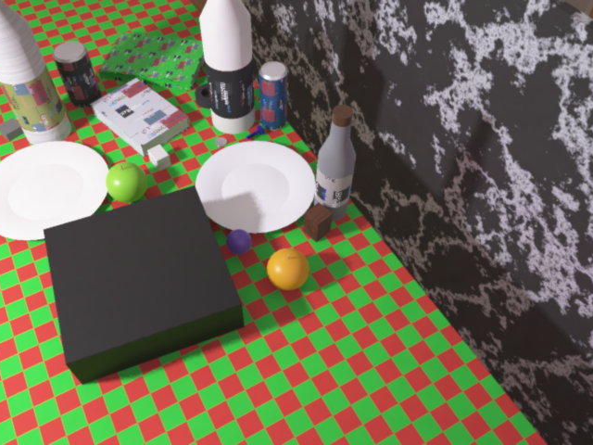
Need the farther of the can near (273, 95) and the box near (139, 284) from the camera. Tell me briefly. The can, by depth.
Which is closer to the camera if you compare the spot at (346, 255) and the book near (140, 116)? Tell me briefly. Closer: the spot at (346, 255)
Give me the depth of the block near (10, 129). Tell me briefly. Looks like 1057 mm.
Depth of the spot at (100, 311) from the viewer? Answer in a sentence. It's 762 mm away.
